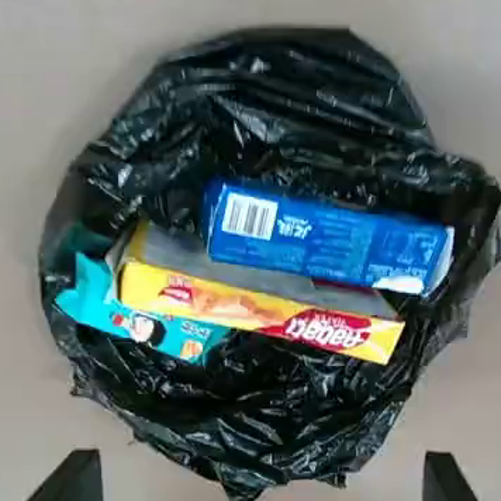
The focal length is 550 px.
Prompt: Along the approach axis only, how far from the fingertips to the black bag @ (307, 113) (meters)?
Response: 0.245 m

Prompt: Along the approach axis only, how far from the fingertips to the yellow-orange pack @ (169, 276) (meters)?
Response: 0.200 m

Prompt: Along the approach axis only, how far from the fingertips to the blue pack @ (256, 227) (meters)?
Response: 0.232 m

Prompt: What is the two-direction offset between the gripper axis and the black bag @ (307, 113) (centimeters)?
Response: right 1.3 cm; up 14.0 cm

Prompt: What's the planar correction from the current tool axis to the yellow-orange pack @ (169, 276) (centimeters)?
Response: left 7.6 cm; up 3.0 cm

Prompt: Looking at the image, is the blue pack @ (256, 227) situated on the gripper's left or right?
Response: left

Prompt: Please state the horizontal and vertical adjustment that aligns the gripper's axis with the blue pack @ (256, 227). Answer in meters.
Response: left 0.022 m; up 0.061 m

